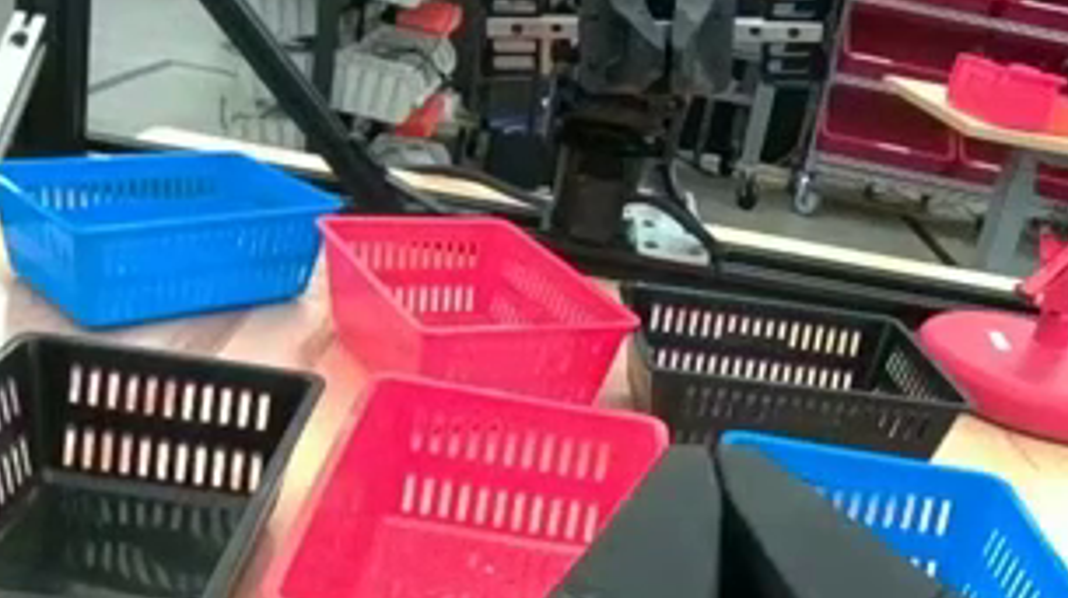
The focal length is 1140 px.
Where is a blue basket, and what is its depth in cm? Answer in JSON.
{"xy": [152, 236], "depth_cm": 53.5}
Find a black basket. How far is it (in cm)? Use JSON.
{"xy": [12, 564], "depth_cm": 36.0}
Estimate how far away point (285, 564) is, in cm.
30.2
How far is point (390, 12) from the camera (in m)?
2.79
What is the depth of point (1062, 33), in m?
3.97
